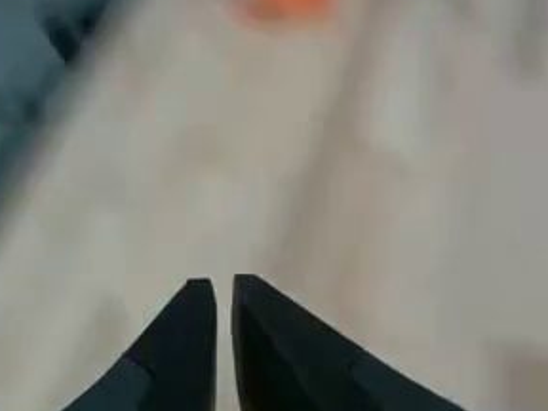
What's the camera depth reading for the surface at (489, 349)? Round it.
~41cm
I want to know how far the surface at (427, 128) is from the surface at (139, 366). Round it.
~49cm
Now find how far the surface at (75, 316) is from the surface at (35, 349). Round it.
~5cm
